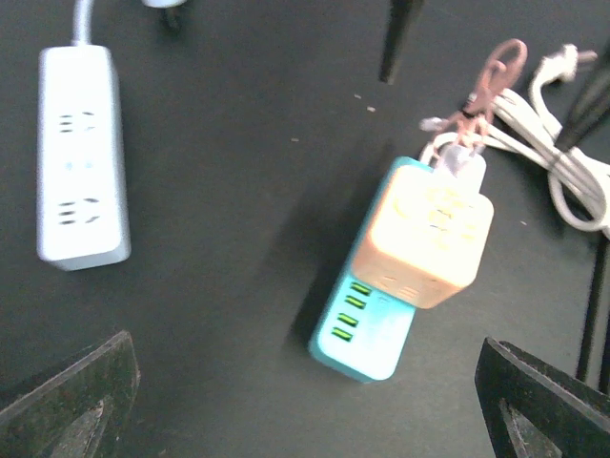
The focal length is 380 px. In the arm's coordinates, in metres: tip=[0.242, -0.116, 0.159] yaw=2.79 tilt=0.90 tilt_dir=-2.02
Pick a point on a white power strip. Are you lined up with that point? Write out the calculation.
White power strip: at (83, 224)
Going straight down, the gripper lands at: (279, 390)
Offset right in the picture ≈ -0.127 m
Offset up in the picture ≈ 0.091 m
Picture right, in the arm's axes = (cos(yaw), sin(yaw)) = (cos(2.79), sin(2.79)) = (-0.939, 0.344)
Picture up, in the arm's axes = (-sin(yaw), cos(yaw)) = (-0.344, -0.939)
Move = offset right × picture right + offset up × picture up = -0.127 × (-0.939, 0.344) + 0.091 × (-0.344, -0.939) = (0.088, -0.129) m
Target = tip + move = (0.242, -0.116) + (0.088, -0.129) = (0.330, -0.245) m
Distance to move = √(0.088² + (-0.129)²) = 0.156 m
Lined up (within 0.02 m)? 0.156 ≥ 0.02, so no
